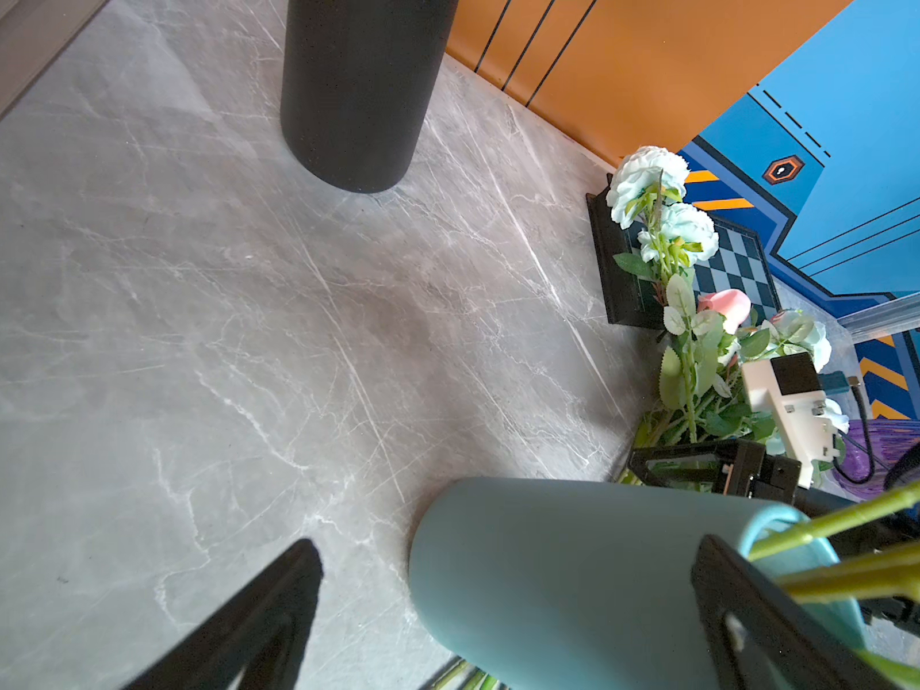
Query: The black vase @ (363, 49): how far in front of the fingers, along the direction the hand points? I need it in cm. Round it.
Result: About 20cm.
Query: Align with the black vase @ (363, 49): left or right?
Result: Left.
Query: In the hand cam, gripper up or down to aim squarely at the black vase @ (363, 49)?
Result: Up.
